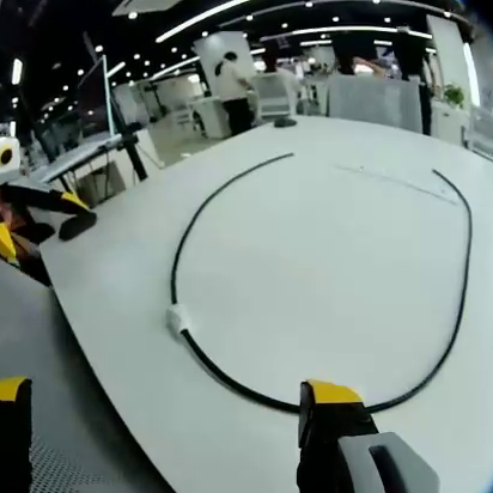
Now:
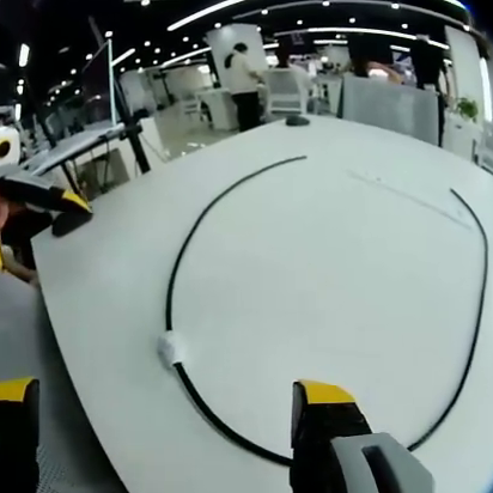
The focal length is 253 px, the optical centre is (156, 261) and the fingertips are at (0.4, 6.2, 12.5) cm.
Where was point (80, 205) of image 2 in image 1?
[83, 207]
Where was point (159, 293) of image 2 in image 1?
[163, 282]
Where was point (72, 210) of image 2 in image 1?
[75, 211]
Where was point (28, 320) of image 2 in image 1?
[43, 314]
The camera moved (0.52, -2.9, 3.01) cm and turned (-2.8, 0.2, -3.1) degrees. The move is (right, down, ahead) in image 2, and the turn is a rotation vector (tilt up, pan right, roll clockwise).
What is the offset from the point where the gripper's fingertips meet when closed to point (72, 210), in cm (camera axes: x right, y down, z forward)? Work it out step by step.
Match in image 1: (75, 211)
Lens distortion: small
Corrected for the turn = (75, 211) rotated by (2.8, -0.2, 3.1) degrees = (76, 194)
Parallax in y = 194 − 210 = -16 px
Pixels from centre = 194 − 261 = -67 px
Depth = (focal length × move down − pixels from centre × move ahead) ÷ parallax = (253 × (-2.9) − (-67) × 3.01) ÷ (-16) = (-733.7 − (-201.67)) ÷ (-16) = -532.03 ÷ (-16) = 33.3 cm
Right of the camera ≈ -11.7 cm
Down from the camera ≈ -7.2 cm
Offset = (right, down, depth) − fingertips = (-11.7, -7.2, 33.3) − (0.4, 6.2, 12.5) = (-12.1, -13.4, 20.8) cm
Between the fingers? no
